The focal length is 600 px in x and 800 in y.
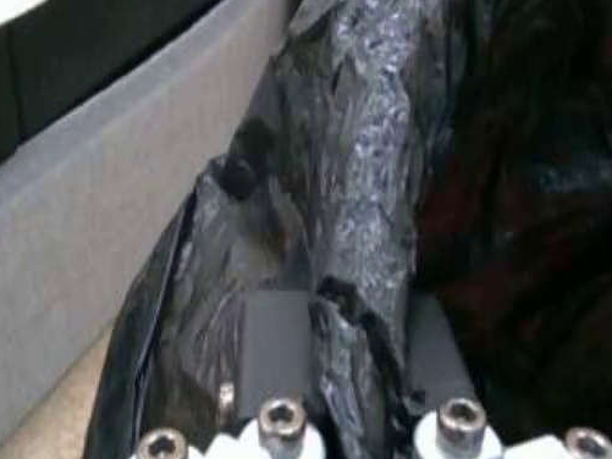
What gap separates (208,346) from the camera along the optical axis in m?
0.128

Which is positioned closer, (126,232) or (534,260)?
(534,260)

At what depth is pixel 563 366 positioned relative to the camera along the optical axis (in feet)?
0.724

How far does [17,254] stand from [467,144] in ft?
1.433

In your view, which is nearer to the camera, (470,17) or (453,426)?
(453,426)

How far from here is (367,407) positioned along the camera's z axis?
99mm

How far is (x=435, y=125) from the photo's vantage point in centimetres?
14.0

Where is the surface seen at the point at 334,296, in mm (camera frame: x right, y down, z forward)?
(5, 9, 108)

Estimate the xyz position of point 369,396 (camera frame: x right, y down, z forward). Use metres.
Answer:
(0.011, 0.021, 0.101)

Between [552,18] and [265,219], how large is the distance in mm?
92

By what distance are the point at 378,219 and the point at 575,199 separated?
0.370ft

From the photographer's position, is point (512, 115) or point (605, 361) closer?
point (512, 115)

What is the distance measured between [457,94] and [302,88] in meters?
0.041

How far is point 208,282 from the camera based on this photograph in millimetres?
140

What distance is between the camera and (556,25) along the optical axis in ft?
0.565

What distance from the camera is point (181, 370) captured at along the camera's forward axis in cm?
13.0

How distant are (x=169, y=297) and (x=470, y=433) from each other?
0.265 ft

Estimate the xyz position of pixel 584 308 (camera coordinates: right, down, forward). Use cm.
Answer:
(9.8, 2.1, 21.5)

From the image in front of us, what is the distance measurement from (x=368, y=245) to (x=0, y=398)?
49.9 cm

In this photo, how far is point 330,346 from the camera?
104 mm

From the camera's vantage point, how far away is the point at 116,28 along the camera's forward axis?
0.640 m

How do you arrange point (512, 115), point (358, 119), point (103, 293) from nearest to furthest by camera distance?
point (358, 119) < point (512, 115) < point (103, 293)

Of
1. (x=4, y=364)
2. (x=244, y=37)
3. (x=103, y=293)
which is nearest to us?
(x=4, y=364)
